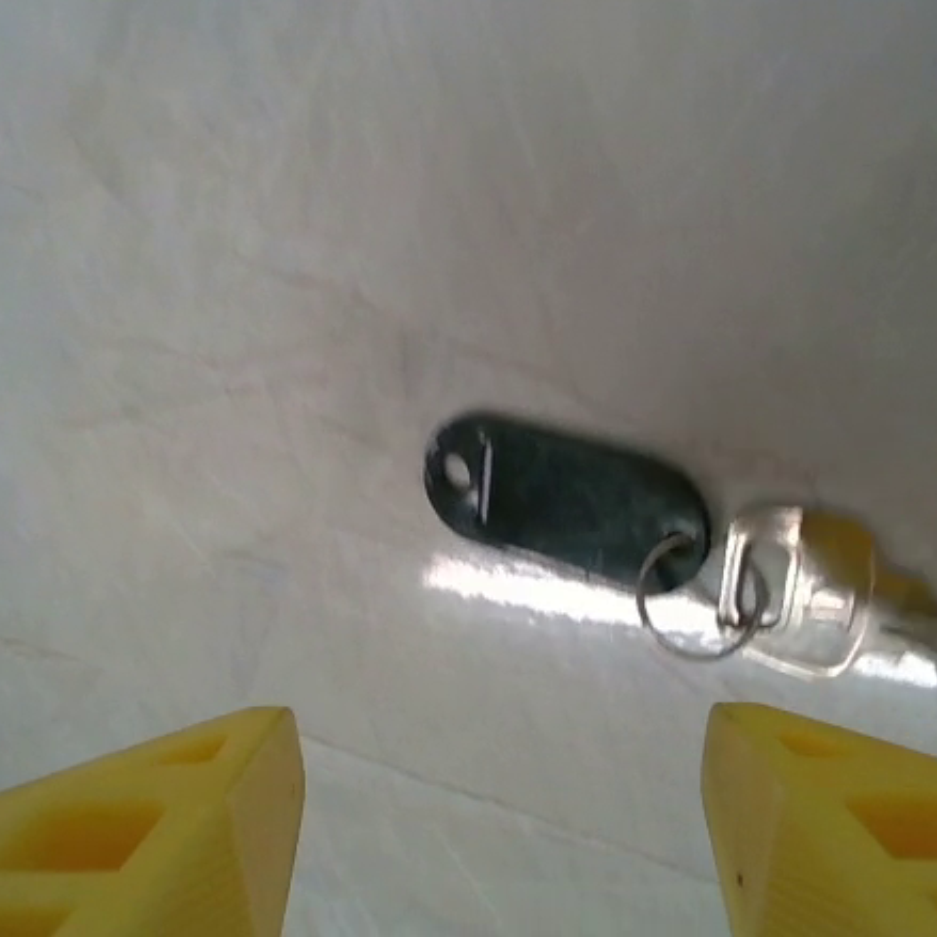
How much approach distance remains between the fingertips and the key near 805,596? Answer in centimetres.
3 centimetres
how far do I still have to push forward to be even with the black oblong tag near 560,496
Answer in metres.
0.05 metres
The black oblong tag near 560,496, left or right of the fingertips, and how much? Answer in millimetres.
Right: 10 millimetres
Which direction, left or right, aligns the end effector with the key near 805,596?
Right
